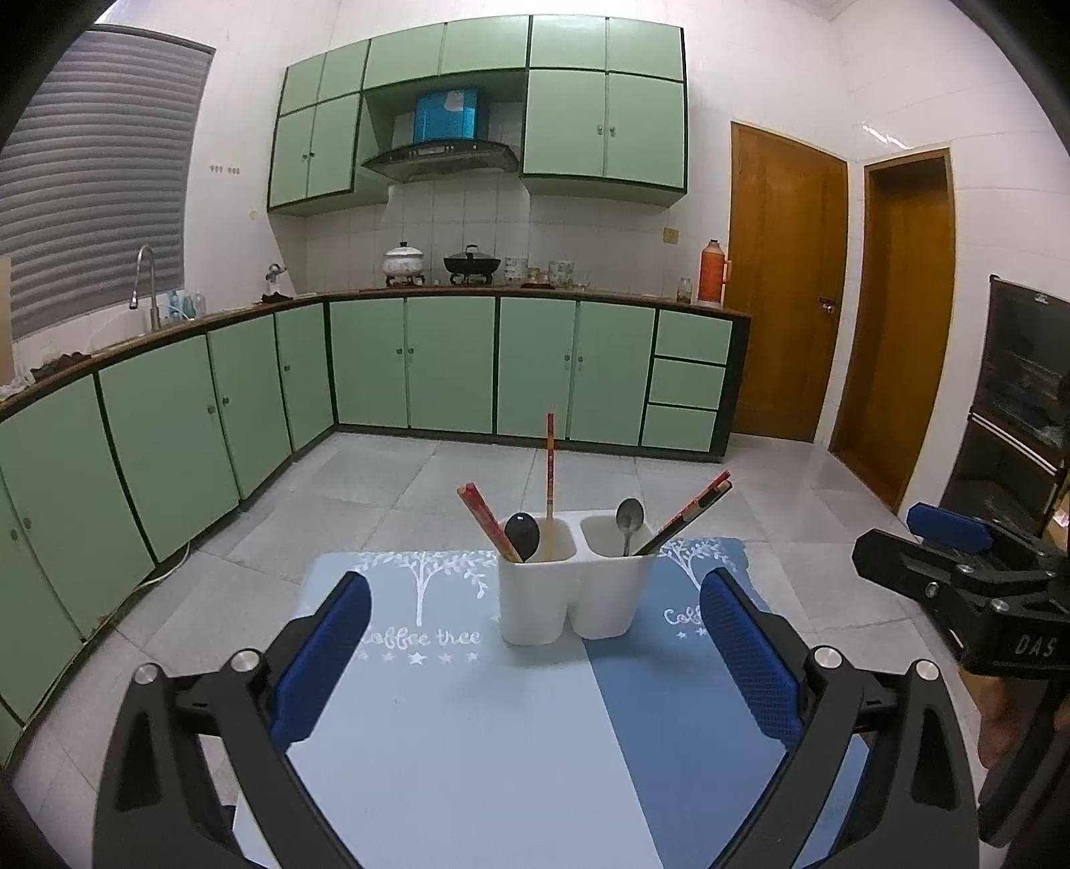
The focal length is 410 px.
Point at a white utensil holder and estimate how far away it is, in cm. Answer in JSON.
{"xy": [588, 580], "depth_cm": 36.2}
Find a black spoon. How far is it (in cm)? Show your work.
Location: (521, 529)
Edges: (512, 515), (535, 551)
Span in the image = √((535 − 512)² + (551 − 515)²) = 43 px
Actual span ≈ 4.2 cm
Depth = focal length × actual span / span in the image = 410 × 4.2 / 43 = 40.0 cm
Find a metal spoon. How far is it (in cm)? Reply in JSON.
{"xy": [629, 514], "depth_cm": 40.5}
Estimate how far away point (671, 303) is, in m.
1.695
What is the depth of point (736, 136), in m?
1.668
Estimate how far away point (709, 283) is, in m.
1.752
